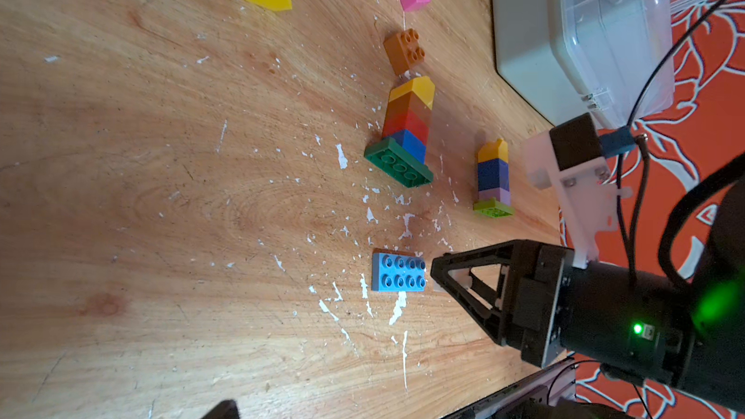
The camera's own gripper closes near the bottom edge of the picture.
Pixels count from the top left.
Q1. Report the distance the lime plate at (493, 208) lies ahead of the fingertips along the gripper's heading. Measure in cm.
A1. Around 32.7 centimeters forward.

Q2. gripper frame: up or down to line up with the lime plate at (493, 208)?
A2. Move the gripper down.

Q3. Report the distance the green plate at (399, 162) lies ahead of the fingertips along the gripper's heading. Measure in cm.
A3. Around 21.8 centimeters forward.

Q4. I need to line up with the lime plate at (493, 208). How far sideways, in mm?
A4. Looks like 134 millimeters right.

